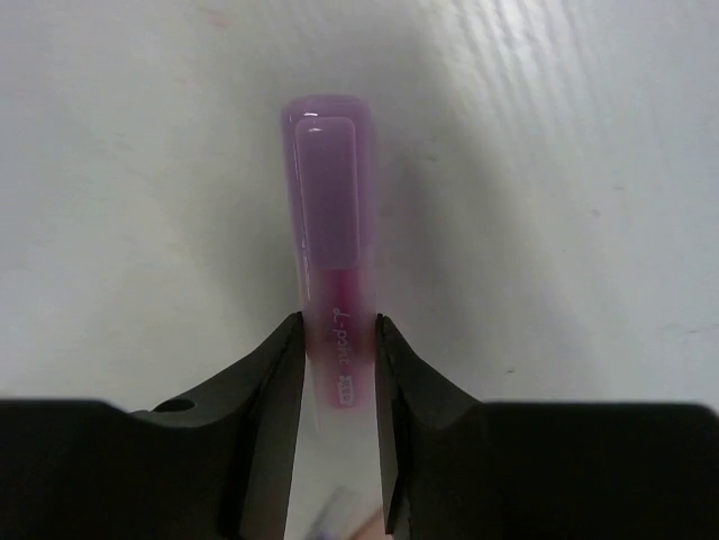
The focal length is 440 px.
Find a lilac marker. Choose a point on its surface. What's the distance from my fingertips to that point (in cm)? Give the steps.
Where the fingertips would meet: at (341, 325), depth: about 14.9 cm
Lilac marker: at (326, 128), depth: about 11.7 cm
Forward = object depth - fingertip depth = 11.7 - 14.9 = -3.2 cm
Right of the fingertips: about -0.3 cm
Down from the fingertips: about -5.6 cm
Total distance = sqrt(forward^2 + right^2 + down^2) = sqrt((-3.2)^2 + (-0.3)^2 + (-5.6)^2) = 6.5 cm
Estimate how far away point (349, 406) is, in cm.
15.4
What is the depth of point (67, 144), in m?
0.151
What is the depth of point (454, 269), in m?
0.158
